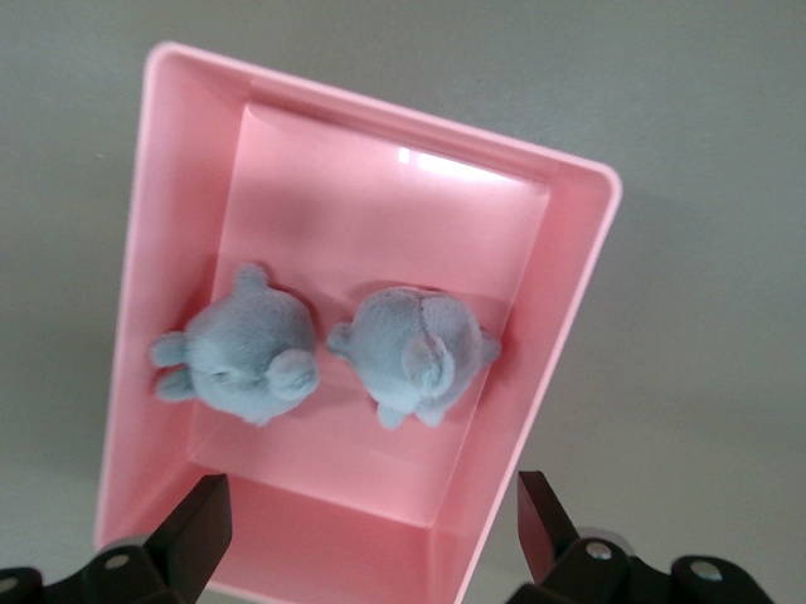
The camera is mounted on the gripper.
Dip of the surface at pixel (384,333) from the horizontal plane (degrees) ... 39
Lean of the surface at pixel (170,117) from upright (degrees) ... 3
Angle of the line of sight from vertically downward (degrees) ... 16
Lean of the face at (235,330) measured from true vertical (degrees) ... 55
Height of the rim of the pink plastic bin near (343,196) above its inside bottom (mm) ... 92
